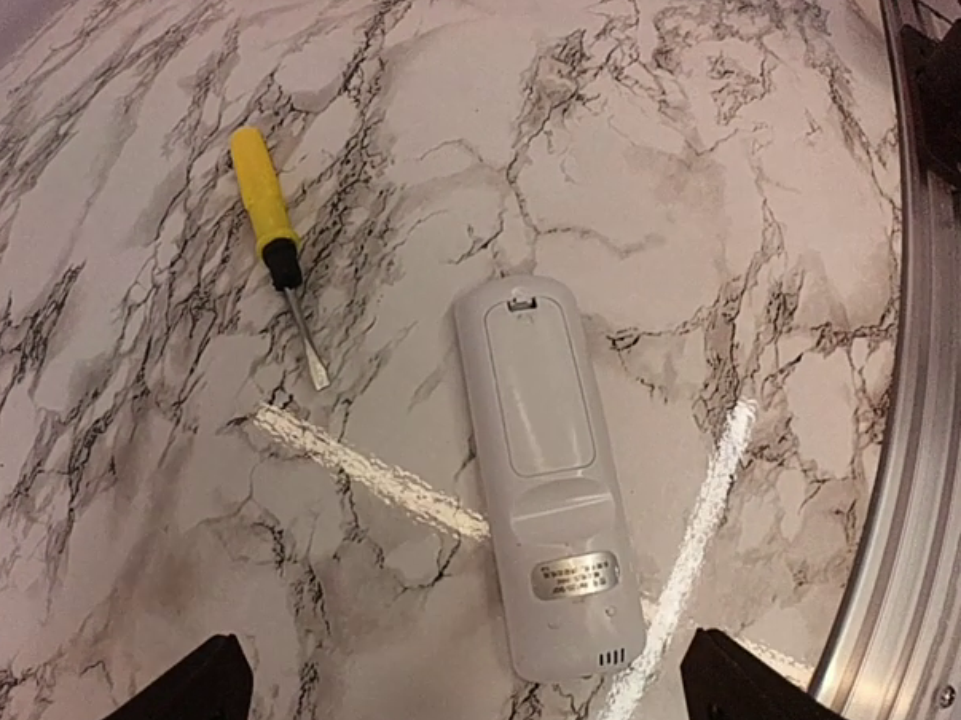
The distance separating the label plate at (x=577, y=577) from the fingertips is 7.3 cm.
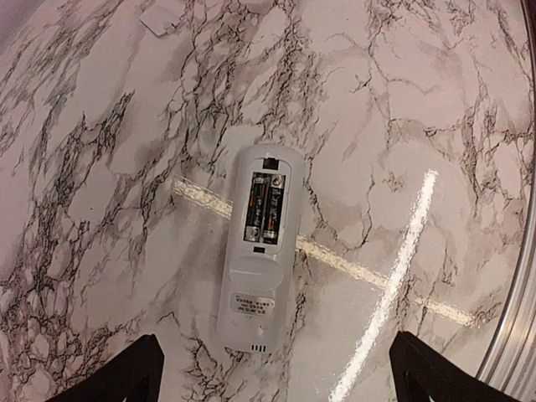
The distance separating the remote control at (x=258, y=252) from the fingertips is 8.6 cm.
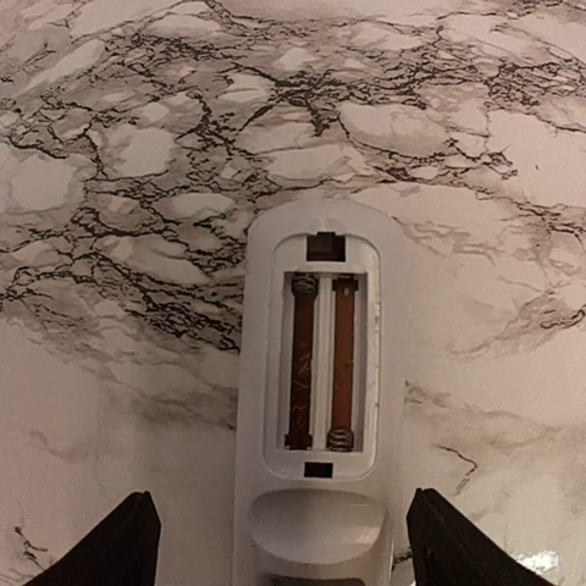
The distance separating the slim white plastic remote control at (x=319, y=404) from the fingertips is 3.0 cm.
